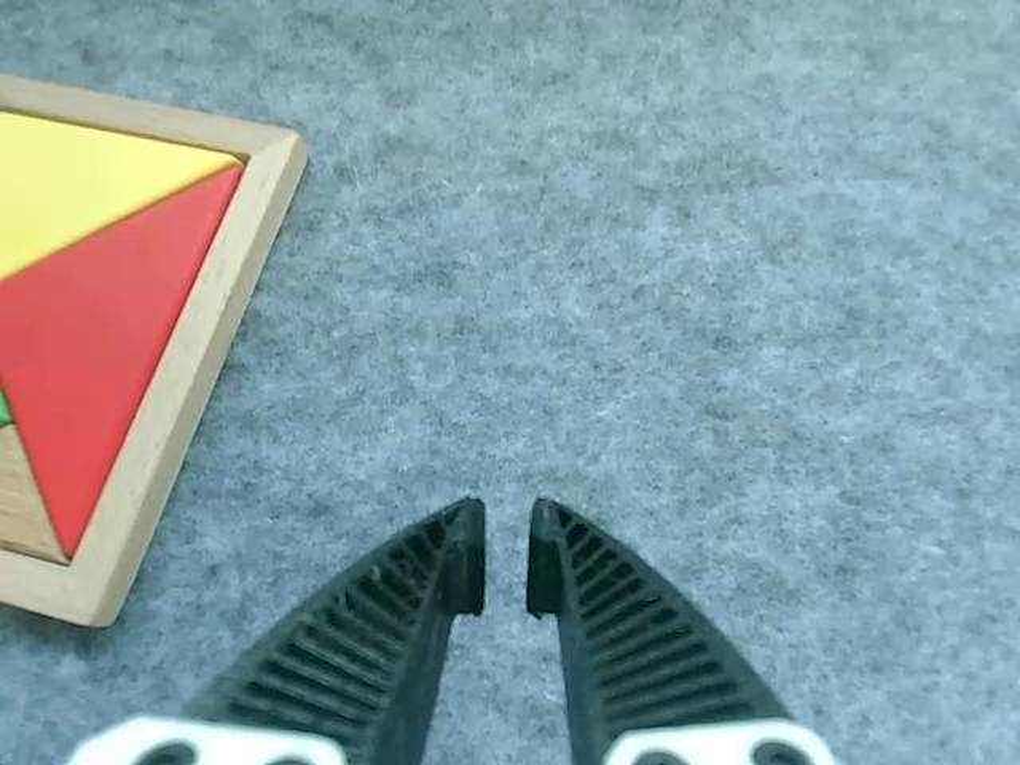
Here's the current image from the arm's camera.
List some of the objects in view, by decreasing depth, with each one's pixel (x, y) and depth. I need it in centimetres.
1. yellow triangle block: [61, 184]; 17.5 cm
2. wooden puzzle tray: [136, 238]; 17.0 cm
3. red triangle block: [85, 329]; 16.3 cm

